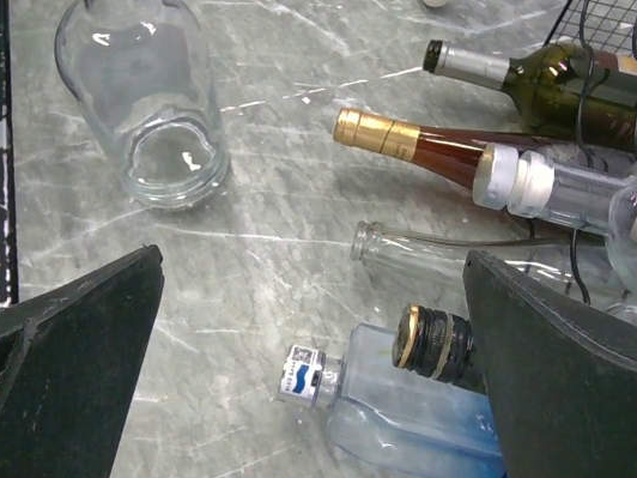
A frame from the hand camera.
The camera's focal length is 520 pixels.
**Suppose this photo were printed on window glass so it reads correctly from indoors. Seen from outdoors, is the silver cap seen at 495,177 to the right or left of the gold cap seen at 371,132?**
left

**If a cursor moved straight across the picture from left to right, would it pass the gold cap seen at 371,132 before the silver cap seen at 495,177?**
yes

